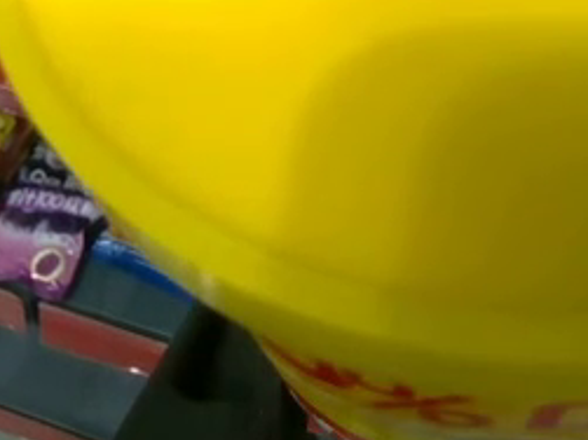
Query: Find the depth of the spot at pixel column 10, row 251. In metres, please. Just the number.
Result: 0.753
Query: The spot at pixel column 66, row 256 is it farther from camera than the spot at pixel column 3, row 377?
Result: no
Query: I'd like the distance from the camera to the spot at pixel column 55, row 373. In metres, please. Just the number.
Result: 1.134
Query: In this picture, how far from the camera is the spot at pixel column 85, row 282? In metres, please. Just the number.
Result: 0.740
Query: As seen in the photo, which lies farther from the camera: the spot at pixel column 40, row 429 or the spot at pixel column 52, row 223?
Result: spot at pixel column 40, row 429
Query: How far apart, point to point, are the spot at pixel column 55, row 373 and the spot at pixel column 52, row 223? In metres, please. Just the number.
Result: 0.440
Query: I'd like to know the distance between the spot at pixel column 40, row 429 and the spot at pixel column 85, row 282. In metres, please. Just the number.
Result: 0.479
